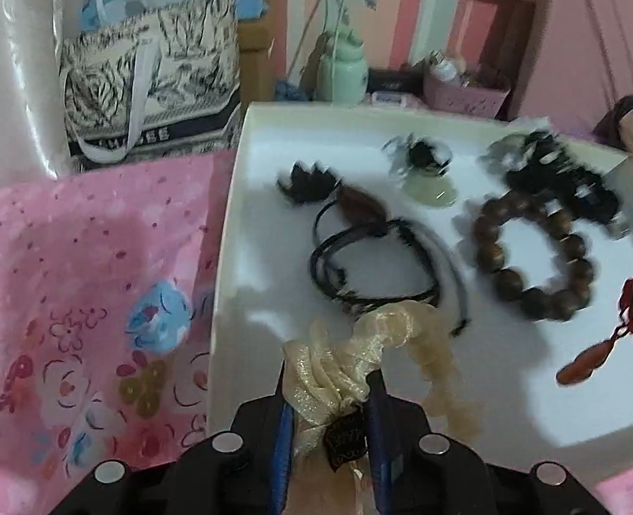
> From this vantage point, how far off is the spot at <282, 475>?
7.1cm
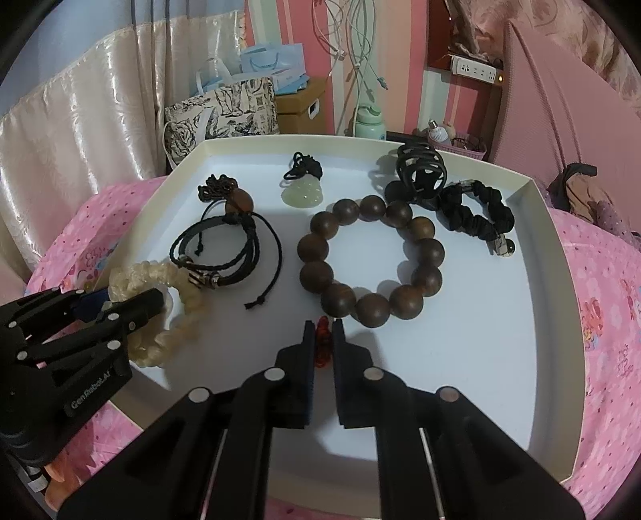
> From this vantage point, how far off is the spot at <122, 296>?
11.9cm
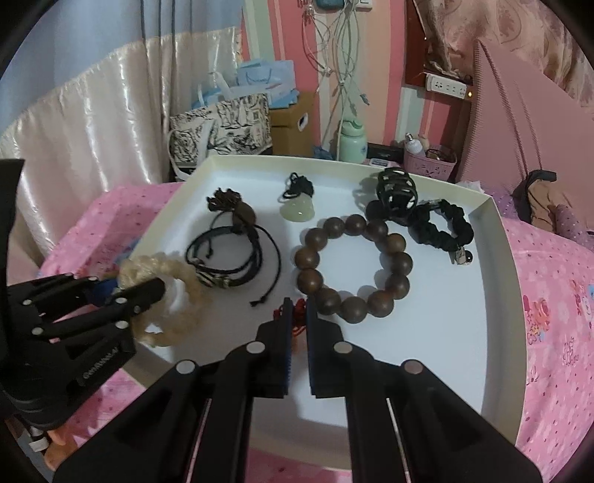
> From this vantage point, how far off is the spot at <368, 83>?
61.1cm
